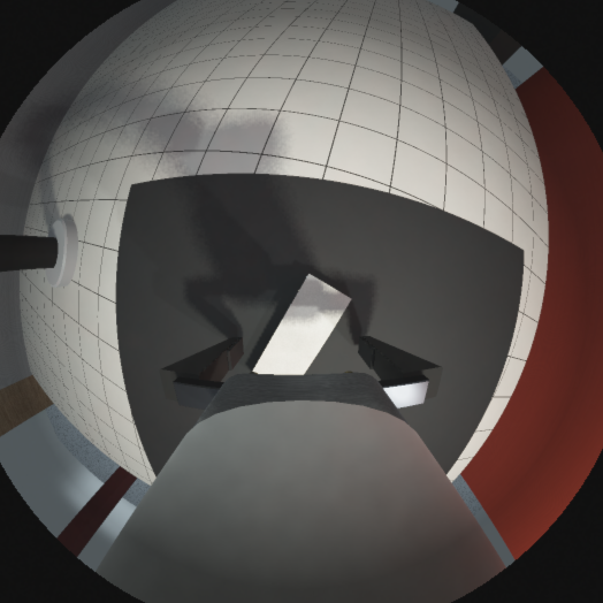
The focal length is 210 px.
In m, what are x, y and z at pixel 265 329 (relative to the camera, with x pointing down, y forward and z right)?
(0.020, 0.149, -0.026)

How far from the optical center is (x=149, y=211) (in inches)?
5.47

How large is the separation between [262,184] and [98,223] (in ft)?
0.63

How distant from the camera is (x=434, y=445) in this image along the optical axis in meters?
0.16

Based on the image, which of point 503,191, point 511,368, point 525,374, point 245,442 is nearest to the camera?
point 245,442

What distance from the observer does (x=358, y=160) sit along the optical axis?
0.13 m

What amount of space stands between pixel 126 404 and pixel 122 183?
0.812 ft

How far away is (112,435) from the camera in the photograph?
180mm

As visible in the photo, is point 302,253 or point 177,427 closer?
point 302,253

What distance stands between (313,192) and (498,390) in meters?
0.29

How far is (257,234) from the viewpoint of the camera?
14.1 centimetres

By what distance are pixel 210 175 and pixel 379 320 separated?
0.17 meters

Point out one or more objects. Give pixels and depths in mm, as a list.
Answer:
- block [303, 328]: 132 mm

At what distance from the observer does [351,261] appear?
0.14 meters

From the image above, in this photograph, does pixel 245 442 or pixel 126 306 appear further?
pixel 126 306

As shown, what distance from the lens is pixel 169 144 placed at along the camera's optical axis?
13.1 centimetres

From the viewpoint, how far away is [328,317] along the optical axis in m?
0.13

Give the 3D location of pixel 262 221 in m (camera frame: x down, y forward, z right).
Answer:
(-0.056, 0.140, -0.027)
